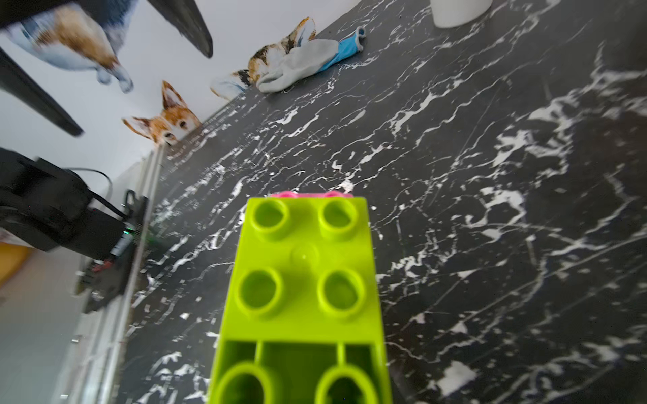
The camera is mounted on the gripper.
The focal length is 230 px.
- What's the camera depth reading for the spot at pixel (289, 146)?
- 0.317 m
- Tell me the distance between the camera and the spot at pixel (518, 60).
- 0.225 m
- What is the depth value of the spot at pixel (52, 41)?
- 0.422 m
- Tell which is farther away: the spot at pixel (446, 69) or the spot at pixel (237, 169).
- the spot at pixel (237, 169)
